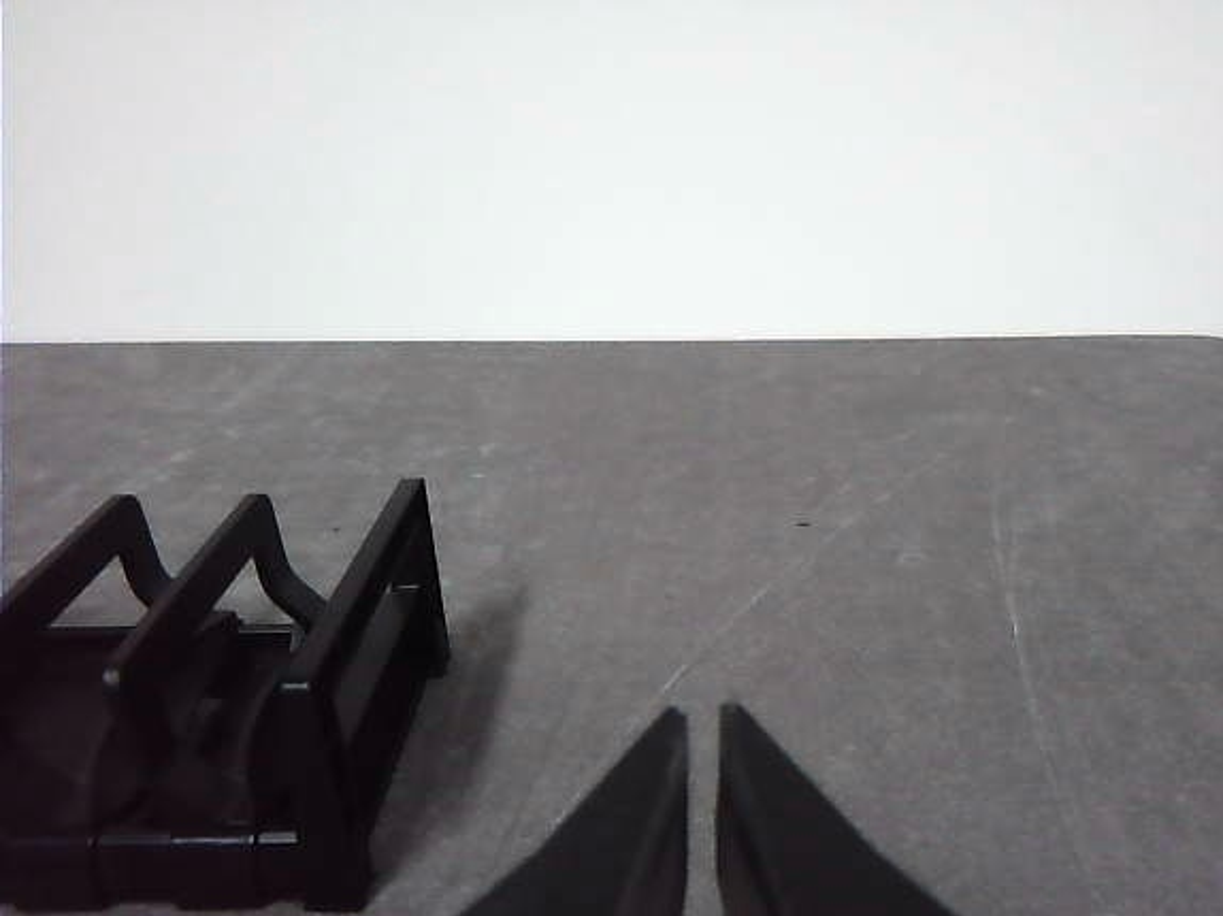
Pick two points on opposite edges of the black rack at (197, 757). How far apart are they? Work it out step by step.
Physical span ≈ 11.6 cm
Edge pixels: (224, 520), (224, 906)
Span in the image = 906 - 520 = 386 px
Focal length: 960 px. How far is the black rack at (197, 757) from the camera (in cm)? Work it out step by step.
Distance = focal length * physical span / span in the image = 960 * 11.6 / 386 = 28.8 cm
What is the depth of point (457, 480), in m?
0.511
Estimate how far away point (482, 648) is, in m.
0.378
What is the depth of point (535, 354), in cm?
69.2
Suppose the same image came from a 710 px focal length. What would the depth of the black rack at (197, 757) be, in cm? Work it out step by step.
Distance = focal length * physical span / span in the image = 710 * 11.6 / 386 = 21.3 cm
